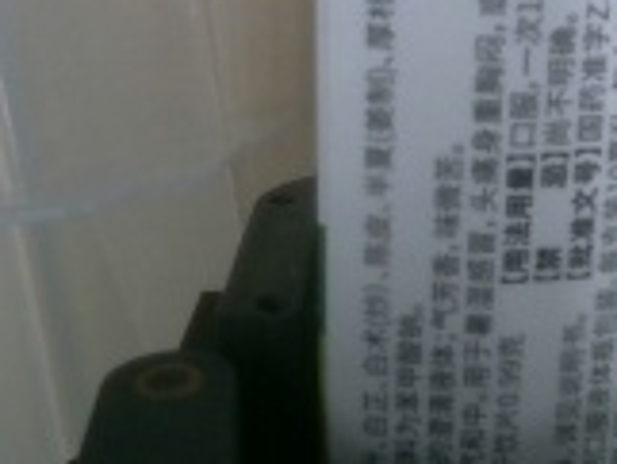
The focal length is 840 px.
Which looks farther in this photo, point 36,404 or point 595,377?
point 36,404

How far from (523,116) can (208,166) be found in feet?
0.38

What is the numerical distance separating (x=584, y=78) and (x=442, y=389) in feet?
0.09

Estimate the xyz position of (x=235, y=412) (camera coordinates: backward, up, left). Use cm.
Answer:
(-7.3, -1.5, 0.6)

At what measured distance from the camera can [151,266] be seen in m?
0.18

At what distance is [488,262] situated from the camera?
0.223ft

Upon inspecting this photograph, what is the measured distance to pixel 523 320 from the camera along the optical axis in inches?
2.72

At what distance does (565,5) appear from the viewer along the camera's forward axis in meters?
0.06

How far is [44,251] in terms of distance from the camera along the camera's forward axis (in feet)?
0.59

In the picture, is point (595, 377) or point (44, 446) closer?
point (595, 377)

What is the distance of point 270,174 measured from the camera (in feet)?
0.57

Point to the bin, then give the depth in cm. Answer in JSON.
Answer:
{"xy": [55, 74], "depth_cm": 17.3}

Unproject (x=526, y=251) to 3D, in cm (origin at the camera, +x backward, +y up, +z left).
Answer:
(-6.8, -0.2, -1.8)

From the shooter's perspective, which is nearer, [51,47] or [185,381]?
[185,381]

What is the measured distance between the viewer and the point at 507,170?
6.6cm

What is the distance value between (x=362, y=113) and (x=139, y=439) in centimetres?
3.2

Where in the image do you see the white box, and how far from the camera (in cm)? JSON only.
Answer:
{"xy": [515, 113], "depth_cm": 6.5}

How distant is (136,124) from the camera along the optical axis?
0.571 ft

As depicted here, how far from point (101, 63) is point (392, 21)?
12.0 cm
